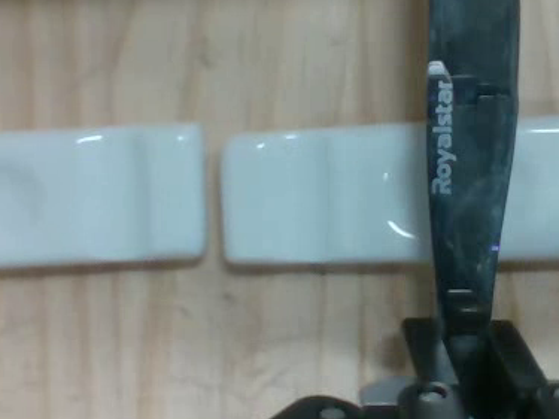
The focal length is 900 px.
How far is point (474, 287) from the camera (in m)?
0.181
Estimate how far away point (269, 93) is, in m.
0.235
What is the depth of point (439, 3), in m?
0.184
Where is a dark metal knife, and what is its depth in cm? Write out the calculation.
Location: (473, 75)
Opposite edges: (426, 93), (516, 94)
Apparent span = √((516 - 426)² + (94 - 93)²) = 90 px
Actual span ≈ 1.8 cm
Depth = focal length · actual span / apparent span = 900 · 1.8 / 90 = 18.0 cm
